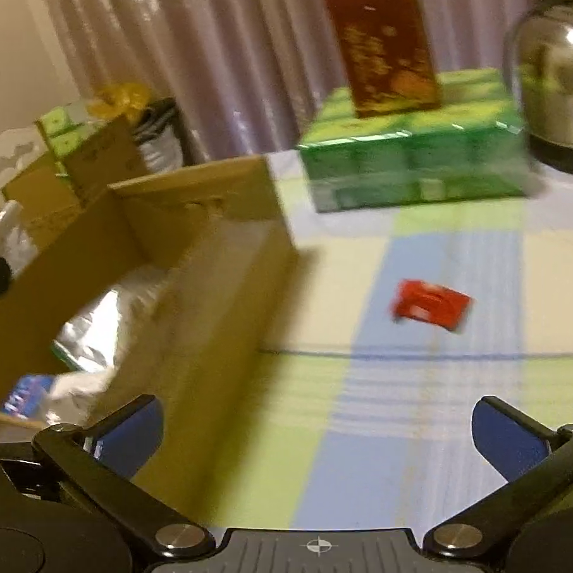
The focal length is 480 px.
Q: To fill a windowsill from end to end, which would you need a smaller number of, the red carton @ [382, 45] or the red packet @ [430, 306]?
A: The red carton.
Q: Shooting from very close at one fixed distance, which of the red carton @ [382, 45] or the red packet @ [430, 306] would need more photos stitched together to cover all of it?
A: The red carton.
